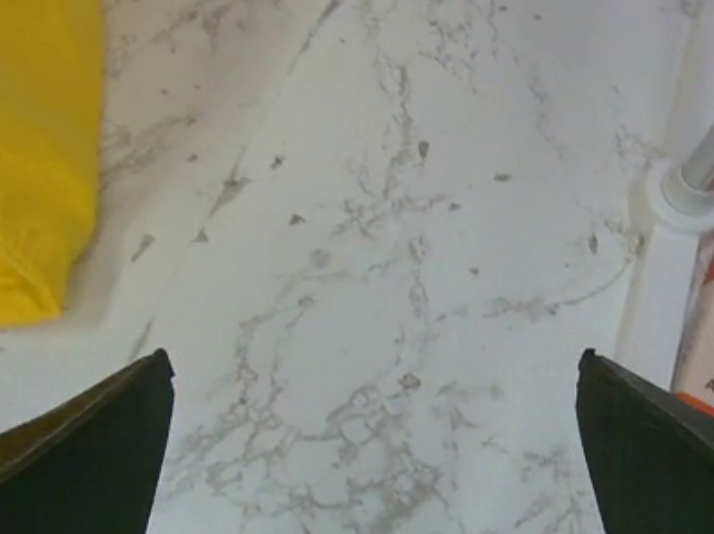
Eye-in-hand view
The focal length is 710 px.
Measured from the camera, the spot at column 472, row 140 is 49 cm away.
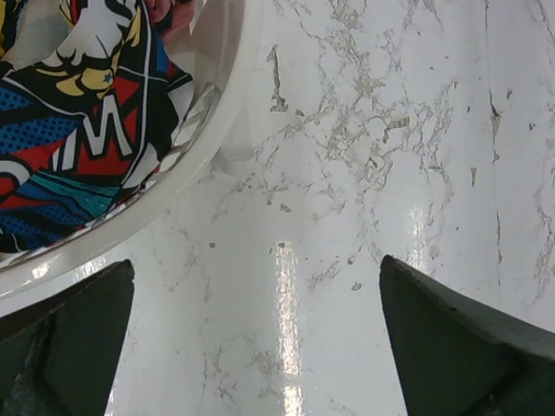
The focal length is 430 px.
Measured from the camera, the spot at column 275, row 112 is 40 cm away.
